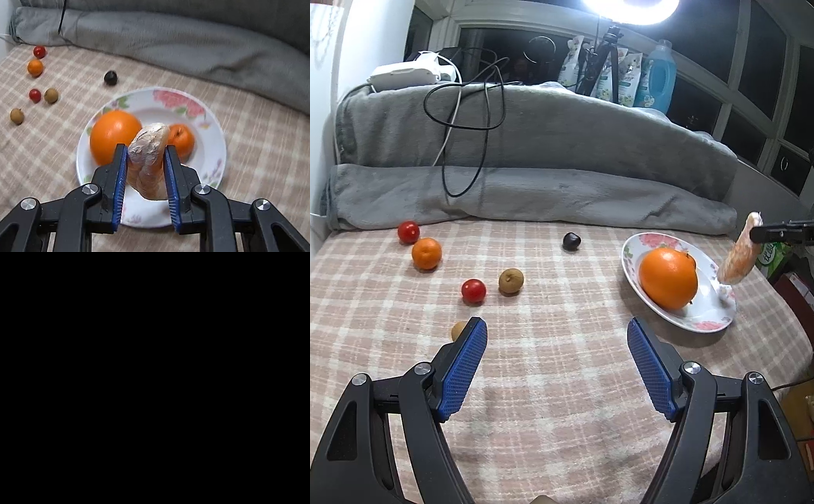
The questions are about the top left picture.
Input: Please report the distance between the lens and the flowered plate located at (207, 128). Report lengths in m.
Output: Around 0.242 m
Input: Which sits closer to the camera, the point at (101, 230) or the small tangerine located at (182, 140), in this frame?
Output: The point at (101, 230)
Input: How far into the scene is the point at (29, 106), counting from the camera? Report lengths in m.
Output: Around 0.330 m
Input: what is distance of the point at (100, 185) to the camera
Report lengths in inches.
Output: Around 3.4 in
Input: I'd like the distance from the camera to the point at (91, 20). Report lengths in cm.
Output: Around 33.7 cm
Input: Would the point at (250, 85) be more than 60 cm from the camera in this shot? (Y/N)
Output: N
